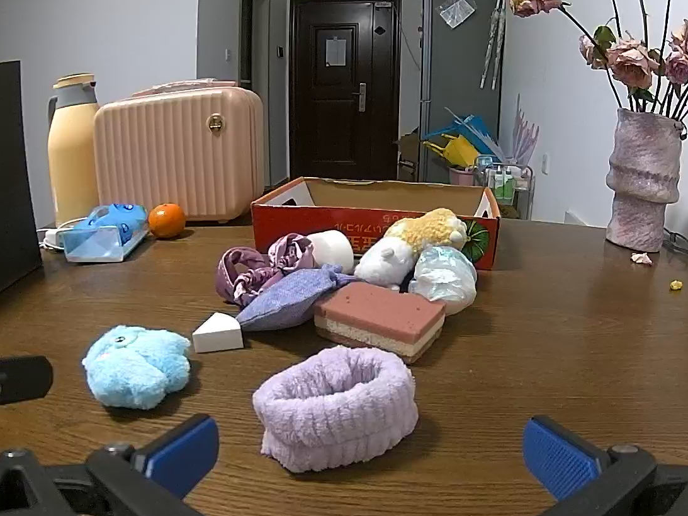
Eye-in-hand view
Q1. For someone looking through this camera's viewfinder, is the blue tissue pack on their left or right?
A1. left

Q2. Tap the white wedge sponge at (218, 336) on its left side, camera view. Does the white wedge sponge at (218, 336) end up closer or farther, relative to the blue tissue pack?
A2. farther

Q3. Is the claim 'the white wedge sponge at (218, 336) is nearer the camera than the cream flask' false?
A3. no

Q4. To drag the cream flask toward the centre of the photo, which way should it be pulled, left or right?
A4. right

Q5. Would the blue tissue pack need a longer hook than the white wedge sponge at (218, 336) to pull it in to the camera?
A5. yes

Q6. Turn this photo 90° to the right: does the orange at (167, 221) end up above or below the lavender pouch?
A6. above

